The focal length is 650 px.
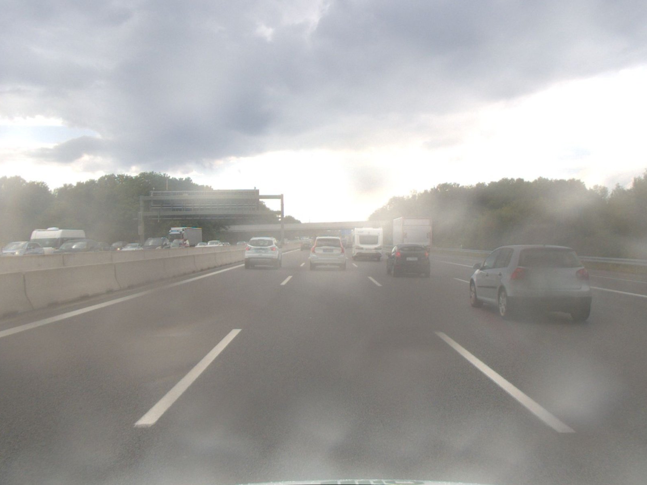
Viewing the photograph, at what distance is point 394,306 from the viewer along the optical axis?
614 inches

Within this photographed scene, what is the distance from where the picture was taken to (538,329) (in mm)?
11629

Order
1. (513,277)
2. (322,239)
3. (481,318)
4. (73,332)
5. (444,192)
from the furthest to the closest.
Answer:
1. (444,192)
2. (322,239)
3. (481,318)
4. (513,277)
5. (73,332)

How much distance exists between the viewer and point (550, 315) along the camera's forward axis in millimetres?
11553

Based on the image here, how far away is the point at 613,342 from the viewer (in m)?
10.4

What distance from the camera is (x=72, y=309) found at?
14.3 meters

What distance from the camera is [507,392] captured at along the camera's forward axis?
22.1ft

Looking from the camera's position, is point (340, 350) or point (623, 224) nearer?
point (340, 350)

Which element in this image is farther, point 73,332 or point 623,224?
point 623,224

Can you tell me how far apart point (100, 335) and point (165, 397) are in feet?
15.5

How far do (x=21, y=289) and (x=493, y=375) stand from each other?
10.5m

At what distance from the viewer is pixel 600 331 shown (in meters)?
11.4

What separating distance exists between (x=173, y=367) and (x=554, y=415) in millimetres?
4329

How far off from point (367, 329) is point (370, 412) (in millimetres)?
5563

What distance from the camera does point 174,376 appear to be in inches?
289

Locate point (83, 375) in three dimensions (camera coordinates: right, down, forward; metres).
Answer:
(-2.73, 1.44, 7.48)

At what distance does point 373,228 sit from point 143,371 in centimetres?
4409

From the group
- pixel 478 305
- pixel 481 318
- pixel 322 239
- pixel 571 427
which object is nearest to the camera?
pixel 571 427

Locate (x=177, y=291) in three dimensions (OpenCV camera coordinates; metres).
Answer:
(-4.34, 1.39, 19.52)

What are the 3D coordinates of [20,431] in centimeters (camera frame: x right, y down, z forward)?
(-244, 145, 533)

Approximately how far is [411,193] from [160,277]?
32550 mm

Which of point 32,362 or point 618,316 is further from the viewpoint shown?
point 618,316

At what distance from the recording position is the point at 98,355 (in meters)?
8.89
